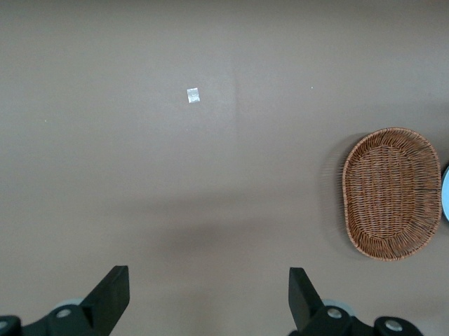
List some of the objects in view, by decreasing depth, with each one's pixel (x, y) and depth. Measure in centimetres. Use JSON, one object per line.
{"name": "brown wicker basket", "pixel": [391, 182], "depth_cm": 63.0}
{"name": "small white tape piece", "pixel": [193, 94], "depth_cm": 58.5}

